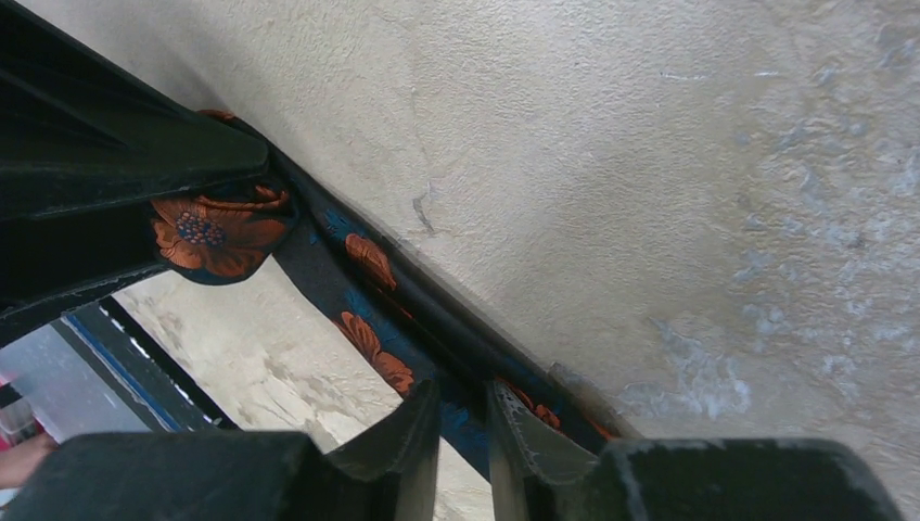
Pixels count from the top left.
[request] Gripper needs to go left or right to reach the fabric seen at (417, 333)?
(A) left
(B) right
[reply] (A) left
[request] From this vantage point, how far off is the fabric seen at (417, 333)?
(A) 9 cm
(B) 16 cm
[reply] (B) 16 cm
